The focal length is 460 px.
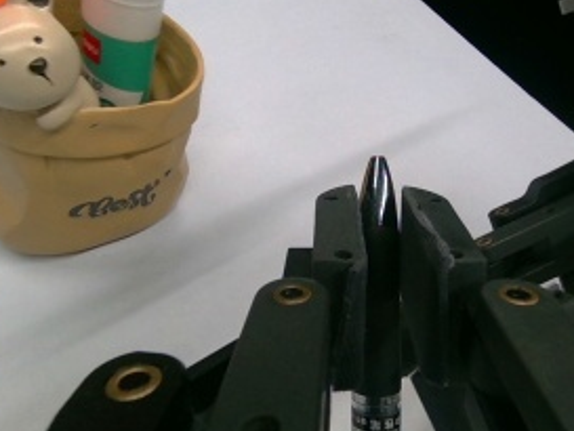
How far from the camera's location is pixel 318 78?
1.095 feet

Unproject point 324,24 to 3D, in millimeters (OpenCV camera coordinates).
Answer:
(33, -160, 383)

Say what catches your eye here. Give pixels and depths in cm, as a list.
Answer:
- black pen [379,286]: 9.1 cm
- glue stick [116,24]: 16.3 cm

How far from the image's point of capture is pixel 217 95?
288mm

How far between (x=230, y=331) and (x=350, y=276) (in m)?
0.138

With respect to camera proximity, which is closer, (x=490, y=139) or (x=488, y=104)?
(x=490, y=139)

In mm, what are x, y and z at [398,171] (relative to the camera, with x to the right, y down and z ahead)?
(75, -30, 299)

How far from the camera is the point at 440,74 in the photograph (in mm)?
398

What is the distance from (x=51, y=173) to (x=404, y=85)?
0.937ft

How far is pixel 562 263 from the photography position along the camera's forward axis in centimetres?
13.8

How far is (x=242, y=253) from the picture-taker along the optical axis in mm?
226

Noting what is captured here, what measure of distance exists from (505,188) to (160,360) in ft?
1.058

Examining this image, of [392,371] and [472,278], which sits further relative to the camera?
[392,371]

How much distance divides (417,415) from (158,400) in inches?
6.91

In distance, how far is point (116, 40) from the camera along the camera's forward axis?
0.168m

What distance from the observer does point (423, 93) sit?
0.369 meters

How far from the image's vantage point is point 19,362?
17.2cm

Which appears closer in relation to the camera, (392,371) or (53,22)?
(392,371)
